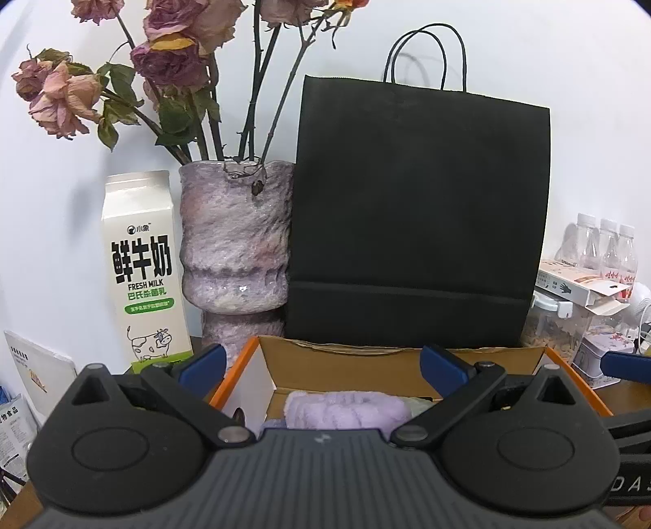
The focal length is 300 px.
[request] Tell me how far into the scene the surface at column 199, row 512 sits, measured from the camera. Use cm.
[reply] 3.5
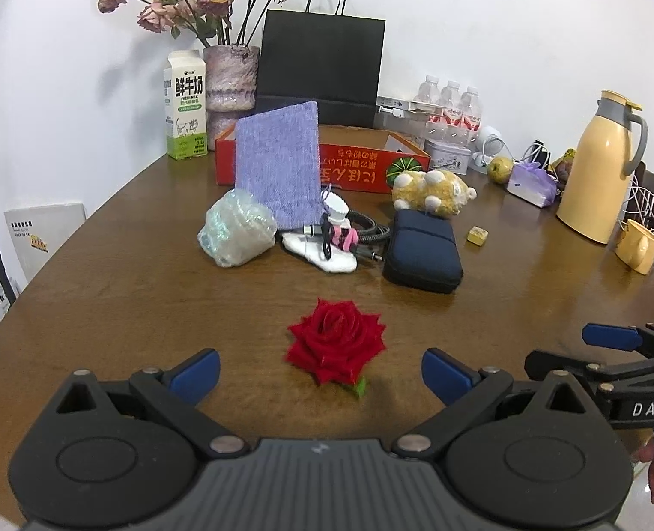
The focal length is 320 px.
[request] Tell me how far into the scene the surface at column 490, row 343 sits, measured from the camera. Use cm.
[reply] 22.5
